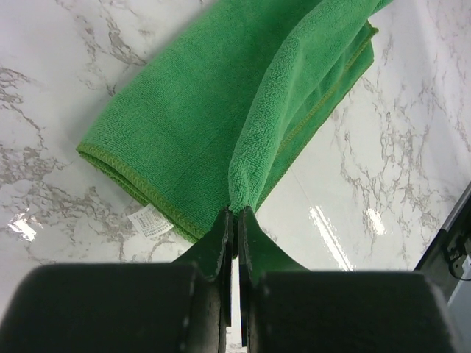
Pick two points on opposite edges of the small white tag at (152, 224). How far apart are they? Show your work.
True size ≈ 2.3 cm
Edge pixels: (142, 209), (159, 234)
Apparent size = sqrt((159 - 142)^2 + (234 - 209)^2) = 30 px
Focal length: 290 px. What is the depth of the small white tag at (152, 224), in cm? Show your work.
Depth = focal length * true size / apparent size = 290 * 2.3 / 30 = 22.2 cm
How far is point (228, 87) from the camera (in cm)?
21.5
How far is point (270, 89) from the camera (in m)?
0.181
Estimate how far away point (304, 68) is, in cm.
21.9
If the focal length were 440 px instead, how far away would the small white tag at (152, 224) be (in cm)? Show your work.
Depth = focal length * true size / apparent size = 440 * 2.3 / 30 = 33.7 cm
